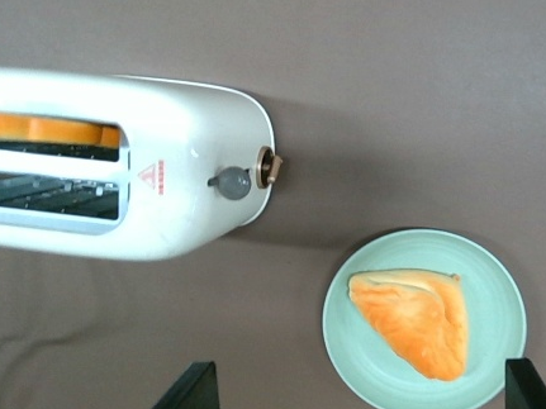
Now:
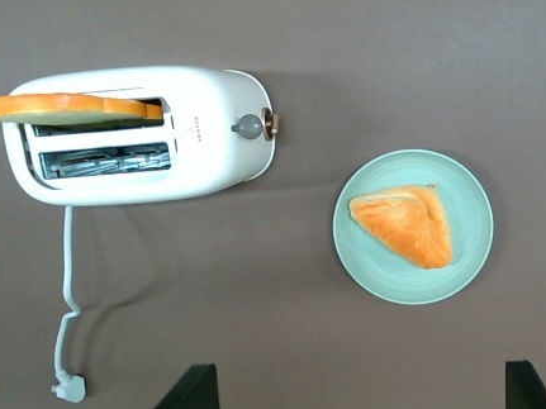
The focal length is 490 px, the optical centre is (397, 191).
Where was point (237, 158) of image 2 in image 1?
[211, 219]
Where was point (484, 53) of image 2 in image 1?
out of view
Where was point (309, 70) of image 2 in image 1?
[331, 106]
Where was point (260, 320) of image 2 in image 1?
hidden
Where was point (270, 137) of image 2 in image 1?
[265, 185]
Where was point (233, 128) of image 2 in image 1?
[211, 182]
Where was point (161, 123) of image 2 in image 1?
[115, 159]
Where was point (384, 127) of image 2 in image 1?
[410, 193]
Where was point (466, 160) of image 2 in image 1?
[505, 252]
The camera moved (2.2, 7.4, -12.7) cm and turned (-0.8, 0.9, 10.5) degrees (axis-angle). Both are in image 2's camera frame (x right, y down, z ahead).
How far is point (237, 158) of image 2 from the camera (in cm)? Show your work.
Match in image 1: (211, 219)
Lens distortion: small
With the camera's turn undone = (211, 219) rotated by (0.8, -0.9, -10.5) degrees = (210, 247)
Shift in y = 247 − 158 = 89 px
Pixels from centre = 247 − 191 = 56 px
Depth = (focal length × move down − pixels from centre × move ahead) / shift = (490 × 7.4 − 56 × (-12.7)) / 89 = (3626 − (-711.2)) / 89 = 4337.2 / 89 = 48.7 cm
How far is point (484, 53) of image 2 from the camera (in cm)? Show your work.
Match in image 1: out of view, so can't triangulate
Depth by eye ≈ 59.3 cm
